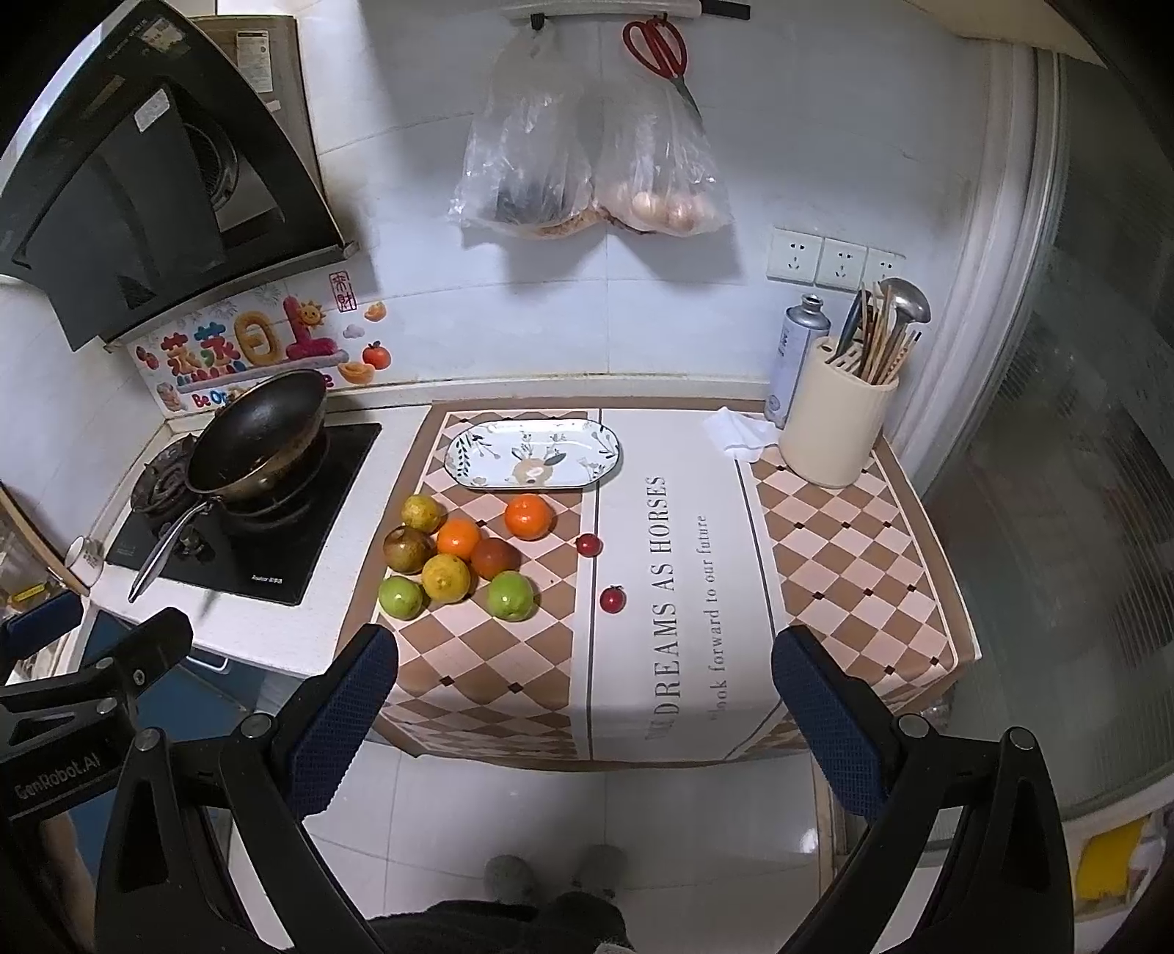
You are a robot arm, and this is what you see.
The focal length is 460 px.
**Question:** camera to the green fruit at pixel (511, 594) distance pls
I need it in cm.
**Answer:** 53 cm.

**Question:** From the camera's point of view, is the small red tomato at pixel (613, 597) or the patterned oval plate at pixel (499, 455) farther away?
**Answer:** The patterned oval plate.

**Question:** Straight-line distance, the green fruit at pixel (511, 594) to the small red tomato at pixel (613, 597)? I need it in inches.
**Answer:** 5 in.

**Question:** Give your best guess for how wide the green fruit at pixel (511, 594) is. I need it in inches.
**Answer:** 2 in.

